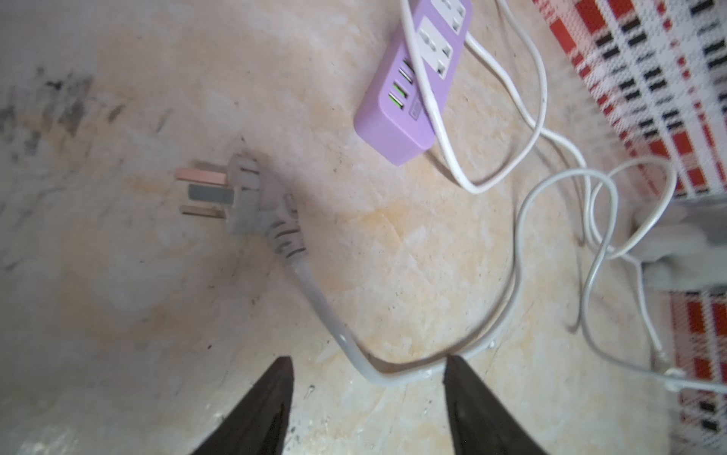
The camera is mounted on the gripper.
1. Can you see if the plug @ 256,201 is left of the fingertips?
Yes.
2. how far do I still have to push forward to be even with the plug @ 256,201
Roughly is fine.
6 centimetres.
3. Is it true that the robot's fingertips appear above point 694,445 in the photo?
Yes.
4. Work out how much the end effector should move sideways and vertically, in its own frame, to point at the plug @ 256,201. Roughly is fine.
Left by 6 centimetres, up by 4 centimetres.
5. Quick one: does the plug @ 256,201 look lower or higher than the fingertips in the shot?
Higher.
